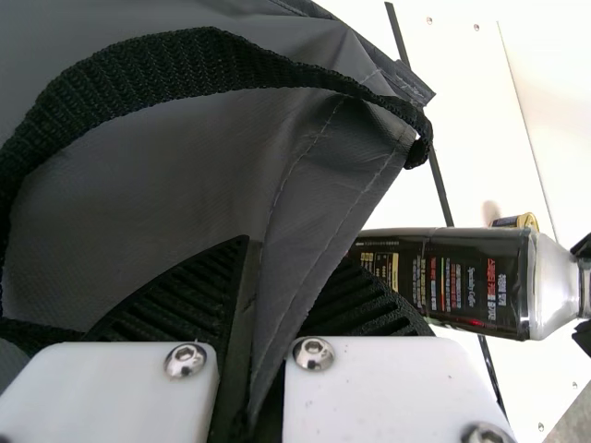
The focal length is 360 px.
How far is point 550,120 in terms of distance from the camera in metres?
0.632

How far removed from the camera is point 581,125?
0.595m

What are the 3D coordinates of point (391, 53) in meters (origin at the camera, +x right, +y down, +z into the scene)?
(0.134, -0.225, 0.497)

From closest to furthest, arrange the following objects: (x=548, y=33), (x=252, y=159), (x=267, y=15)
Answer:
(x=252, y=159) → (x=267, y=15) → (x=548, y=33)

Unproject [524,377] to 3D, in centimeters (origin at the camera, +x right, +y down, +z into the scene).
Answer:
(35.3, 25.0, 54.9)

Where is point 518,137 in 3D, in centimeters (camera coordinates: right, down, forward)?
(40.4, -14.1, 64.7)

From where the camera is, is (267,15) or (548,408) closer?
(267,15)

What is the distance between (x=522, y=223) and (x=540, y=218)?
0.164 meters

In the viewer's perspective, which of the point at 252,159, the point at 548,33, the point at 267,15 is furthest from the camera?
the point at 548,33

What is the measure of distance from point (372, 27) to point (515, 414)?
1.934 ft

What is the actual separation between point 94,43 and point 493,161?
58.5cm

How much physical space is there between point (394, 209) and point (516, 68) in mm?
441

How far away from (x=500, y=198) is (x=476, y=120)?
0.442 feet

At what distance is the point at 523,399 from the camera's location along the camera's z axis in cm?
53.7

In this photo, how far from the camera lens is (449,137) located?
0.537 metres

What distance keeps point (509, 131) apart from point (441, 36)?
0.690ft

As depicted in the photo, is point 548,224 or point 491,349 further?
point 548,224

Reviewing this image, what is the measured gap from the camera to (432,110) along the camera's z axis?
0.526m

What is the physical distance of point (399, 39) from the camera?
511 millimetres

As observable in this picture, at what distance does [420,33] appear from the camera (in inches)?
21.19

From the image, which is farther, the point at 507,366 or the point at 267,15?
the point at 507,366

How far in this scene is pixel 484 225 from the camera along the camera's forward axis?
0.553 m

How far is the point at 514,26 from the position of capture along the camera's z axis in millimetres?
650
